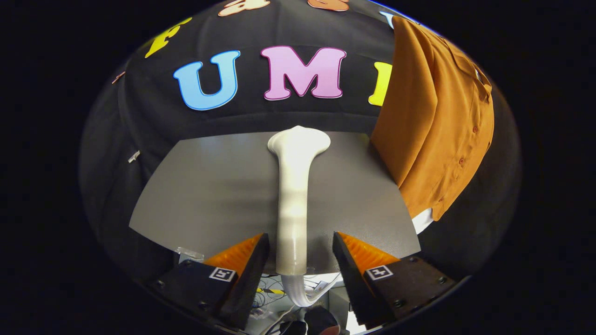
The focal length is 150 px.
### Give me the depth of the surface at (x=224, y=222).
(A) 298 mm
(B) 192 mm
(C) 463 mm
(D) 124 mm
B

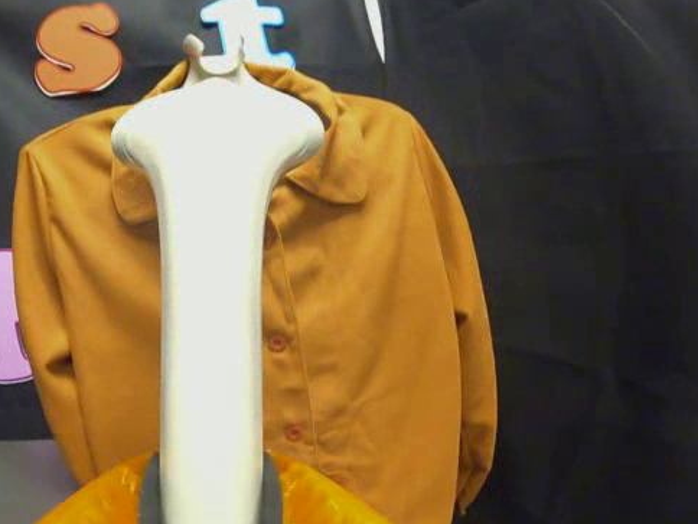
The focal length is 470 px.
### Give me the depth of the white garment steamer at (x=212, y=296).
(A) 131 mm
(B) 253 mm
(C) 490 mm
A

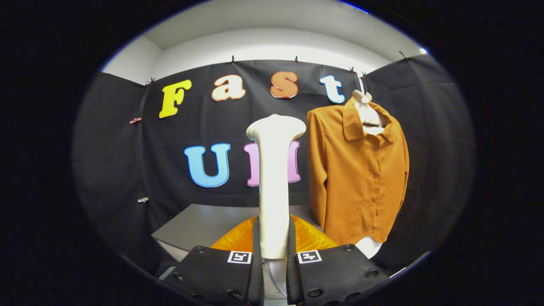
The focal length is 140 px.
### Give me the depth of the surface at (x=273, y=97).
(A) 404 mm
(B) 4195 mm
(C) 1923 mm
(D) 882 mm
D

